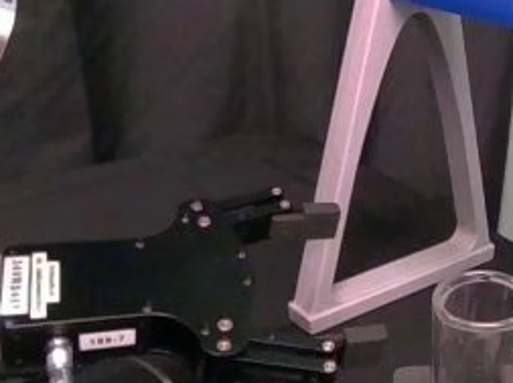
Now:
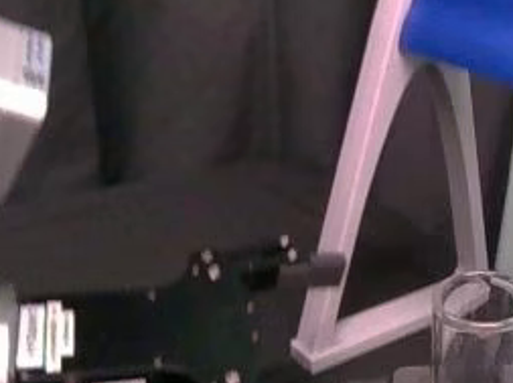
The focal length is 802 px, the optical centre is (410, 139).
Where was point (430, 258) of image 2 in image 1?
[429, 224]
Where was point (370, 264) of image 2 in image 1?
[367, 230]
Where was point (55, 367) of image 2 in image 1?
[41, 315]
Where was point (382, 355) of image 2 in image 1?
[382, 315]
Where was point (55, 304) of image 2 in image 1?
[40, 255]
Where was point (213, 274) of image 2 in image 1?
[204, 223]
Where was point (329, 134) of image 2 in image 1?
[324, 106]
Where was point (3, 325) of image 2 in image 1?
out of view
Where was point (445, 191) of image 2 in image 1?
[443, 163]
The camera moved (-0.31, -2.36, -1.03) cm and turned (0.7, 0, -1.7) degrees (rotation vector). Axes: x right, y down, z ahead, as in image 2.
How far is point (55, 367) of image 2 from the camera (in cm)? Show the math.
Same point in image 1: (41, 315)
Lens distortion: small
Without the rotation = (41, 315) rotated by (-0.7, 0, 1.7) degrees = (35, 314)
Parallax in y = 314 - 367 = -53 px
Pixels from centre = 314 - 139 = 175 px
Depth = (focal length * move down - pixels from centre * move ahead) / parallax = (802 * (-2.36) - 175 * (-1.03)) / (-53) = (-1892.72 - (-180.25)) / (-53) = -1712.47 / (-53) = 32.3 cm
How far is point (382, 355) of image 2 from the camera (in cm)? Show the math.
Same point in image 1: (382, 315)
Lens distortion: small
Without the rotation = (382, 315) rotated by (-0.7, 0, 1.7) degrees = (377, 324)
Parallax in y = 324 - 355 = -31 px
Pixels from centre = 324 - 139 = 185 px
Depth = (focal length * move down - pixels from centre * move ahead) / parallax = (802 * (-2.36) - 185 * (-1.03)) / (-31) = (-1892.72 - (-190.55)) / (-31) = -1702.17 / (-31) = 54.9 cm
